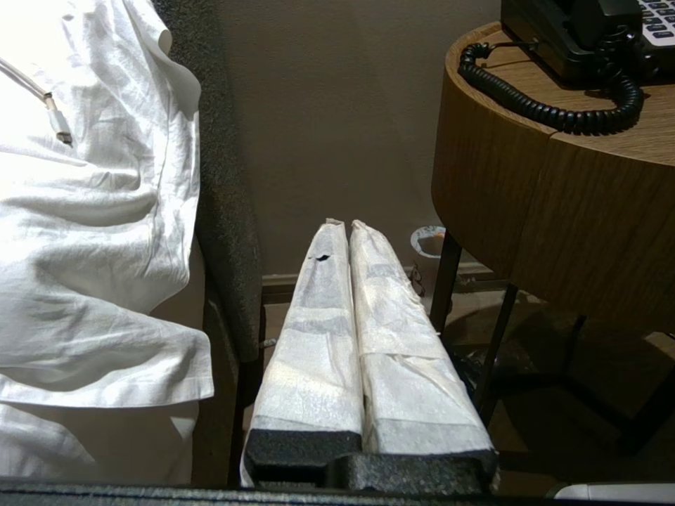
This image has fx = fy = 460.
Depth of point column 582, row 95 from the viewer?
Approx. 43 cm.

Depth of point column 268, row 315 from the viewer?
Approx. 106 cm.

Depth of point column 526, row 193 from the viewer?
Approx. 41 cm.

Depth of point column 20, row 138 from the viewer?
Approx. 32 cm.

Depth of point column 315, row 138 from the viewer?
Approx. 81 cm.

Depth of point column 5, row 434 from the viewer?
Approx. 23 cm.

